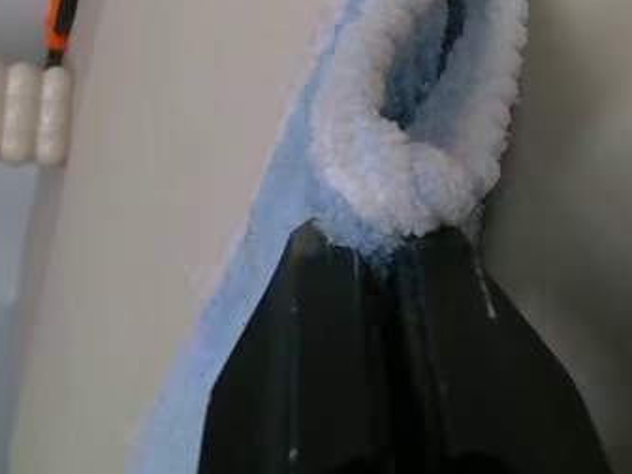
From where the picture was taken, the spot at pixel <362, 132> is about 0.081 m away.
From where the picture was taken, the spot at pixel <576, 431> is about 0.063 m away.
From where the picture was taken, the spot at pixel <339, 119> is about 0.083 m away.
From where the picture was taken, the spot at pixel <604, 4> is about 0.088 m away.
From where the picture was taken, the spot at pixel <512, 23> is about 0.095 m away.
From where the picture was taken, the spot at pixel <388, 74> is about 0.093 m away.
